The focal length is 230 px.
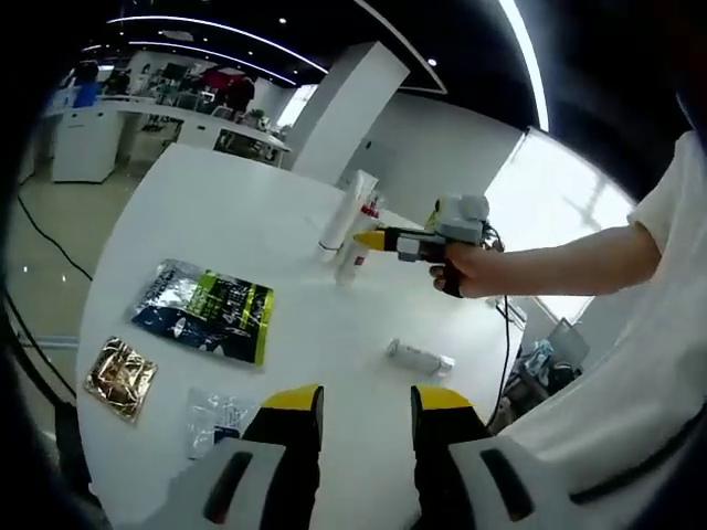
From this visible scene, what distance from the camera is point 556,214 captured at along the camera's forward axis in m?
1.82

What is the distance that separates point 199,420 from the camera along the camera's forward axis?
0.406 ft

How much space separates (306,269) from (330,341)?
153 mm

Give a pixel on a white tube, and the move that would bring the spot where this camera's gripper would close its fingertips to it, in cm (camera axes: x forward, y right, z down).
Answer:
(346, 210), offset (26.6, -2.8, -17.1)

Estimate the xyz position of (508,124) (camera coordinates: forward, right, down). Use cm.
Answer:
(202.7, 183.0, -197.2)

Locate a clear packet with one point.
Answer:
(215, 420)

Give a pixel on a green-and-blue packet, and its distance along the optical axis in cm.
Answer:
[204, 309], 20.7 cm

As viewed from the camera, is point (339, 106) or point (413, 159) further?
point (413, 159)

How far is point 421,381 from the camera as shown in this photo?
30.9cm

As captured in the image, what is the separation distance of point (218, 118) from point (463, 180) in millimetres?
3192

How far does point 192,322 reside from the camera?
18.6cm

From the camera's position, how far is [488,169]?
2.27 meters

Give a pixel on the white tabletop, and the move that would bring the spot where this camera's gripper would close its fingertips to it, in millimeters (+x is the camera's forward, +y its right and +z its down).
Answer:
(221, 210), offset (265, -282, -190)

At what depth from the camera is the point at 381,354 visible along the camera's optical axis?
12.40 inches

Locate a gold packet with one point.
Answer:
(120, 377)

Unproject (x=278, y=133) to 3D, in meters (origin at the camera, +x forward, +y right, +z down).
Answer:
(3.612, -1.630, -2.820)

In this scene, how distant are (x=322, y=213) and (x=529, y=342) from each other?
7.617 feet

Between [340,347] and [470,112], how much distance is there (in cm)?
345.6

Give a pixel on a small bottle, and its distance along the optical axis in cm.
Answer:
[419, 357], 32.1 cm

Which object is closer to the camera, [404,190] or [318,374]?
[318,374]

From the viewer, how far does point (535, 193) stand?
1.96 metres

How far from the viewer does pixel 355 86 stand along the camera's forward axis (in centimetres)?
204.4

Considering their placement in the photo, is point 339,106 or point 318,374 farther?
point 339,106
